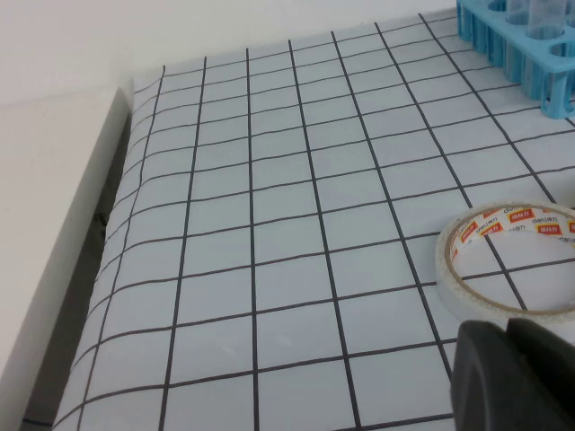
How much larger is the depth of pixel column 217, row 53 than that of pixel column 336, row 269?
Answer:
277 mm
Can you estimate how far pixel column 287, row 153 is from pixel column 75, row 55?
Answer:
298 mm
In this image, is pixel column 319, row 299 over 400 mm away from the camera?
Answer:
no
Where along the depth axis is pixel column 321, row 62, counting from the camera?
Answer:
544 mm
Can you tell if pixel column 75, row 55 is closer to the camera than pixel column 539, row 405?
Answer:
no
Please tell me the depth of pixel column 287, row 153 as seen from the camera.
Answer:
429 mm
